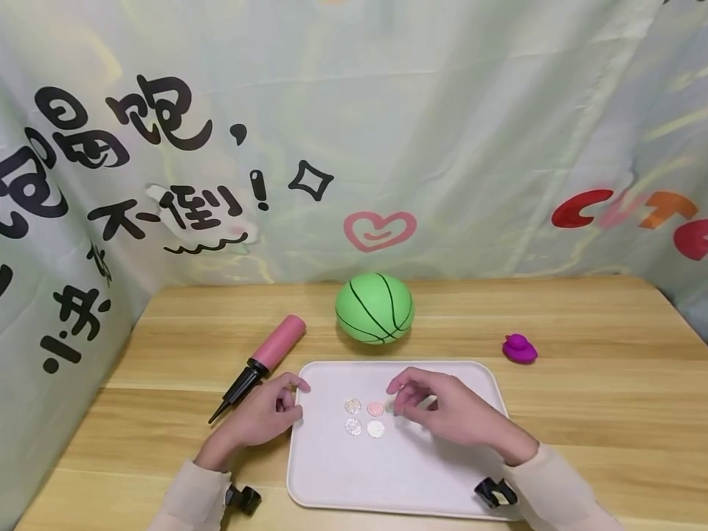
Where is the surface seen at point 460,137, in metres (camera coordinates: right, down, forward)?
(0.138, -0.186, 0.475)

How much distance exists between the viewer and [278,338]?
594 mm

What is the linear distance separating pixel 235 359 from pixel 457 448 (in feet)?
1.265

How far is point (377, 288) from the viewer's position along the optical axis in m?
0.562

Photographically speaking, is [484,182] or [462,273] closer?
[484,182]

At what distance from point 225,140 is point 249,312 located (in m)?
0.376

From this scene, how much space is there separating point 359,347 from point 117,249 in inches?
19.52

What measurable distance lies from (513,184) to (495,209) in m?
0.050

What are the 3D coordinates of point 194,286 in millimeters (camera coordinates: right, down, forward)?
(-367, 53, 757)

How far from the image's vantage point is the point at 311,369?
22.77 inches

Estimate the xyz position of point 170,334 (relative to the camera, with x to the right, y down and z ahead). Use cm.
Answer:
(-37.0, 15.4, 65.7)

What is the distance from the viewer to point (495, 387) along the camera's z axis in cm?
54.2

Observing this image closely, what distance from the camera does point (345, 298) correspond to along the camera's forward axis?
575mm

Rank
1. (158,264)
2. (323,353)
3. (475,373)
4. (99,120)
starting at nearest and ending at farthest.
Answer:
(99,120) < (475,373) < (323,353) < (158,264)

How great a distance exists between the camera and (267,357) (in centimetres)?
57.2

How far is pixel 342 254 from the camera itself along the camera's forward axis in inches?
26.07

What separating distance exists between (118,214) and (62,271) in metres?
0.154

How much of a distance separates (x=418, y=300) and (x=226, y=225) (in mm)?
396

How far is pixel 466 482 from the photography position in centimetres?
44.3

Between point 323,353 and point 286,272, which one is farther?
point 286,272

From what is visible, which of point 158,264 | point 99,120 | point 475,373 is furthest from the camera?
point 158,264

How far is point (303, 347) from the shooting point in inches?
24.93

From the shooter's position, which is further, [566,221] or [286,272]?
[286,272]
